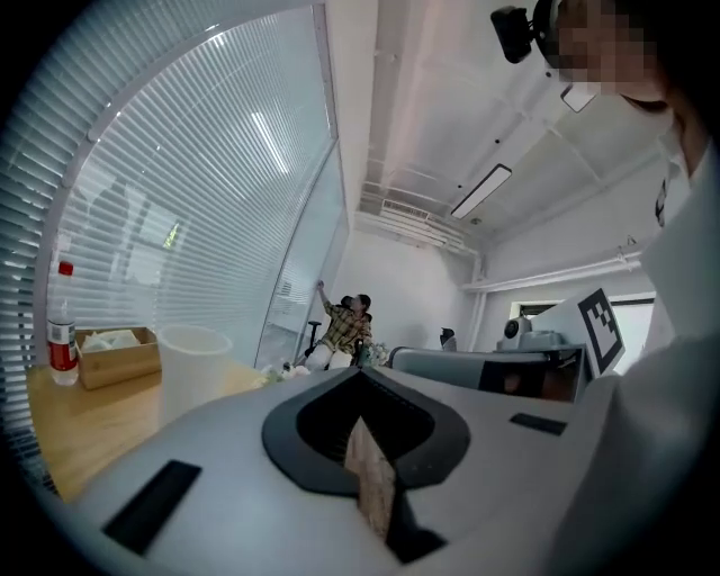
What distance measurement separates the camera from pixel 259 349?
3.419 ft

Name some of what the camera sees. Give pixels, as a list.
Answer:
- vase (192, 363)
- flowers (279, 370)

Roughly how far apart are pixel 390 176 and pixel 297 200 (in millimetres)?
2395

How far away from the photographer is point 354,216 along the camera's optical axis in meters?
3.31

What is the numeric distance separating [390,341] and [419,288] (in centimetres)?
124.3

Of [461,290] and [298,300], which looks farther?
[461,290]

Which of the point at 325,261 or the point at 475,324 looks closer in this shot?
the point at 325,261

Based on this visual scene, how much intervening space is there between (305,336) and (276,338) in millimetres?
824

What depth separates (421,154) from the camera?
209.4cm

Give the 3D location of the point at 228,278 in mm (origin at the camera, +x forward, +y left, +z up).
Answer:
(649, 574, 39)

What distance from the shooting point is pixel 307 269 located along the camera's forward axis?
1613 mm

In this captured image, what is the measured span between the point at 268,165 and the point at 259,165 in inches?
2.56

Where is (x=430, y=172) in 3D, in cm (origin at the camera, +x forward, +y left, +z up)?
(235.4, -118.6, 188.7)

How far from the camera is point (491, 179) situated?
146.5 cm

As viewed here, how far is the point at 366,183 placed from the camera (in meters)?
2.99

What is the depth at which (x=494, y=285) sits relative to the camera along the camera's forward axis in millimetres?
2561

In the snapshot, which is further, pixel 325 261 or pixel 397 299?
pixel 397 299

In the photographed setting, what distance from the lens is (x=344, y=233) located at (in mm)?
2909
